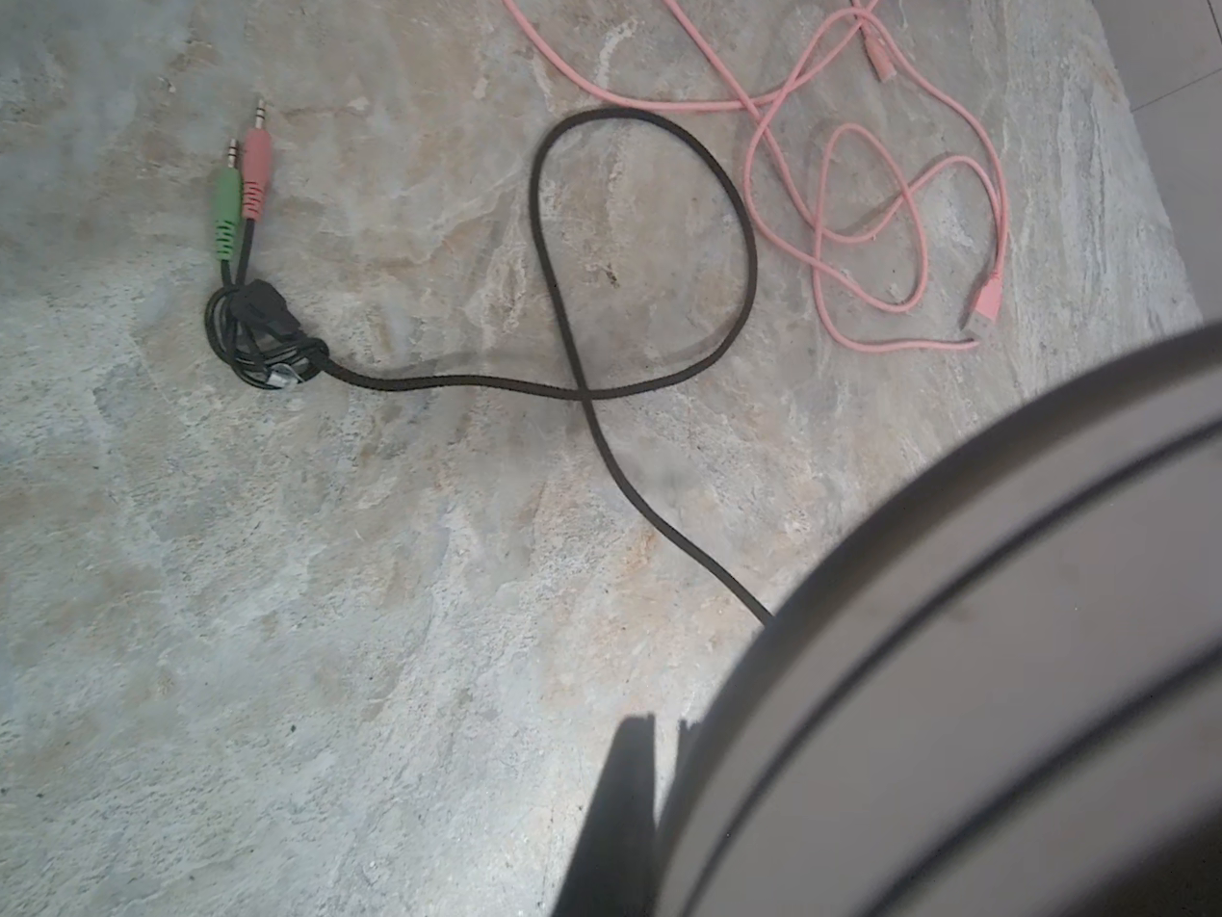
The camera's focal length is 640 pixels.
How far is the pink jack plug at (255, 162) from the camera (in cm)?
25.0
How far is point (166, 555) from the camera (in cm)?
22.8
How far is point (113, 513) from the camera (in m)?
0.22
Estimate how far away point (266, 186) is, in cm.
25.7
